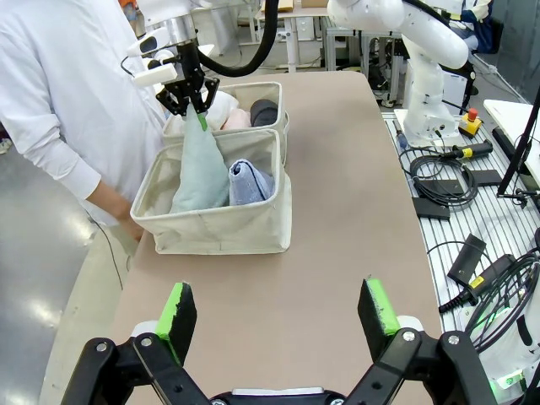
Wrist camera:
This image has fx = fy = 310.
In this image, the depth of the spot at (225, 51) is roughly 157.5 inches.
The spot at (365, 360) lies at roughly 16.6 inches from the camera.
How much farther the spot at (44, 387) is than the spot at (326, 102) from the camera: 9.5 inches.
